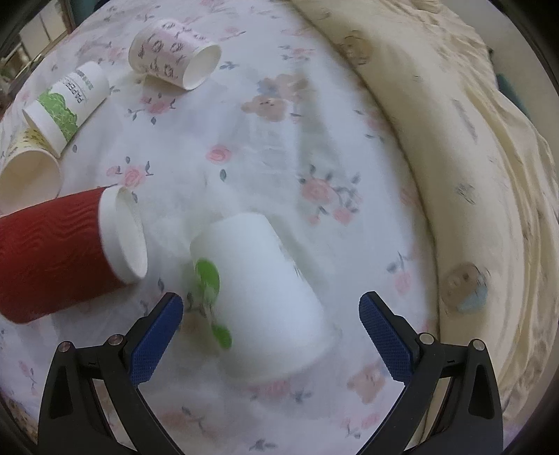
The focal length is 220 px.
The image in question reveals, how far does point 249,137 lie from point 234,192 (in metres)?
0.052

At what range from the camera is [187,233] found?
5.80 inches

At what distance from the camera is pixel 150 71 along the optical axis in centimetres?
13.5

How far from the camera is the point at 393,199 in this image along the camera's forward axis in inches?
6.70

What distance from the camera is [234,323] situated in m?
0.091

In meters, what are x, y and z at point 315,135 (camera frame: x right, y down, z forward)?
(0.039, -0.085, 0.173)

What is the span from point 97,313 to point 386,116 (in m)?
0.331

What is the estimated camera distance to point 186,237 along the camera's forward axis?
147mm

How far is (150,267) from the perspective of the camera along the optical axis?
5.35 inches

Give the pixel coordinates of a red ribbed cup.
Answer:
(56, 256)

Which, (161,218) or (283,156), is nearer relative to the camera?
(161,218)

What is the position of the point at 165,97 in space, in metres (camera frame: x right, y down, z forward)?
(-0.103, -0.132, 0.161)

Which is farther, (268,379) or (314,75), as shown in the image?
(314,75)

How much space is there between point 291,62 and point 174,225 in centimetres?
22.4

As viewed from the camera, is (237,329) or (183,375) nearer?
(237,329)

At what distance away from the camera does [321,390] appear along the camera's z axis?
134mm

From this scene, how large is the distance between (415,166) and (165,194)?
0.226m

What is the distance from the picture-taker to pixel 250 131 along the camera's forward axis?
171 mm
